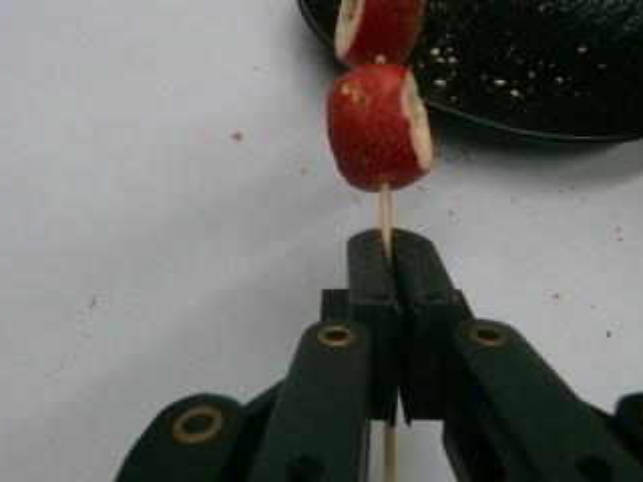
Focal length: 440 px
Q1. The spot at pixel (x=447, y=127): less than 4 inches from camera? Yes or no?
A1. No.

Q2. Between the spot at pixel (x=485, y=119) and the spot at pixel (x=220, y=276), what's the distance, in inches? Use a full sentence.
A2. As the crow flies, the spot at pixel (x=485, y=119) to the spot at pixel (x=220, y=276) is 4.4 inches.

Q3. The spot at pixel (x=33, y=412) is less than 2 inches from camera, true? Yes or no?
A3. No.

Q4. depth of the spot at pixel (x=207, y=205)
I need it in inches. Use a full sentence.
A4. In this image, the depth of the spot at pixel (x=207, y=205) is roughly 6.2 inches.

Q5. Tell me how far into the scene the spot at pixel (x=443, y=165) sits, measured from the camera. I need it in inches. Use a full sentence.
A5. The camera's distance to the spot at pixel (x=443, y=165) comes out to 7.0 inches.

Q6. I want to know how far the spot at pixel (x=485, y=119) is from the camera. I need it in inches. Use a full sentence.
A6. Seen from the camera, the spot at pixel (x=485, y=119) lies at a depth of 6.4 inches.

Q7. Estimate how far from the lens the spot at pixel (x=63, y=237) is. I need it in inches. Use a full sentence.
A7. The distance from the camera to the spot at pixel (x=63, y=237) is 5.7 inches.

